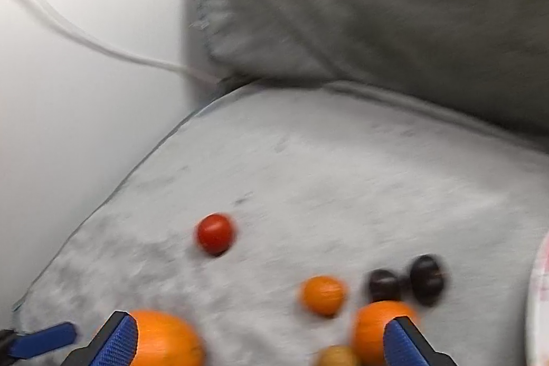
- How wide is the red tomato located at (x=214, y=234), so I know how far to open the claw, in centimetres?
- Roughly 3.3cm.
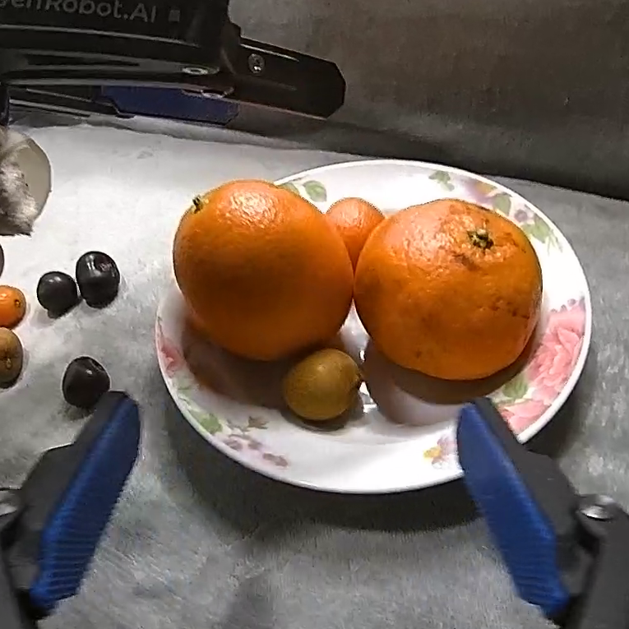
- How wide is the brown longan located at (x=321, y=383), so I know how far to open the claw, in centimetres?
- Roughly 2.9cm.
